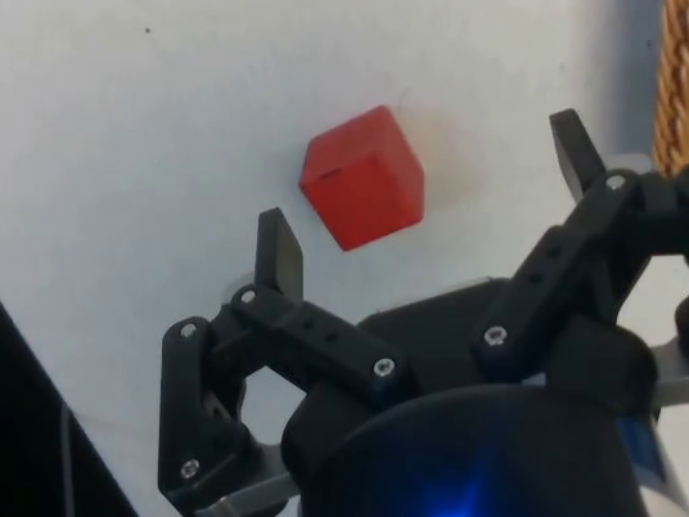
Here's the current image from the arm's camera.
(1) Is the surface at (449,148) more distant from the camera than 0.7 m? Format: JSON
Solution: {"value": false}
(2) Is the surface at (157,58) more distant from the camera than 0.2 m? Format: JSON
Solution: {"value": true}
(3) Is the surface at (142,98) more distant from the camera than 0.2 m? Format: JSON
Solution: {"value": true}
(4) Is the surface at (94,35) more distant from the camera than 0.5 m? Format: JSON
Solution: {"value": false}
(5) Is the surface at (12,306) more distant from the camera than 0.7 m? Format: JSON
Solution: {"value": false}
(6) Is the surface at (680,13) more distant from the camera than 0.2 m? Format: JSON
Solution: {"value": true}
